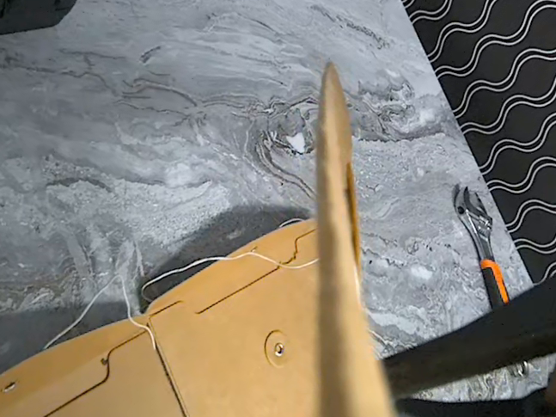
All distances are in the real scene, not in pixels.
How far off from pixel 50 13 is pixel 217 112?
140 mm

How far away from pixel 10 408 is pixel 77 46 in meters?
0.220

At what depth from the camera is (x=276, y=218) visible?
18.55 inches

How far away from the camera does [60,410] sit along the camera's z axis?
32.7cm

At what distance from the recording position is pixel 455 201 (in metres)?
0.646

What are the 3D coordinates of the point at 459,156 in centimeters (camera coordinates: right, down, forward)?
(22.6, -6.1, 68.5)

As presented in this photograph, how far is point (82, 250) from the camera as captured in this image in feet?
1.207

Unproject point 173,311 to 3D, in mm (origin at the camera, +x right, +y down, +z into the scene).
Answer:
(-64, 60, 383)

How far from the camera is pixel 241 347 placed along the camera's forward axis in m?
0.411

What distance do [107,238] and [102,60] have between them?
12.2cm

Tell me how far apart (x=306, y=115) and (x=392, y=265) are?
0.155m

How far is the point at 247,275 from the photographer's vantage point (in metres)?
0.431

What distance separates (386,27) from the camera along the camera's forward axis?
0.676 metres

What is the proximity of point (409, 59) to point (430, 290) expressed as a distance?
274 millimetres

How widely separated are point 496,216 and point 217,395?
0.448 meters

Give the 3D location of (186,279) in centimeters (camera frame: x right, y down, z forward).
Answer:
(-5.7, 4.2, 39.7)

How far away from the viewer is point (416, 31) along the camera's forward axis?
30.84 inches

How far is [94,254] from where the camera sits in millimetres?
372
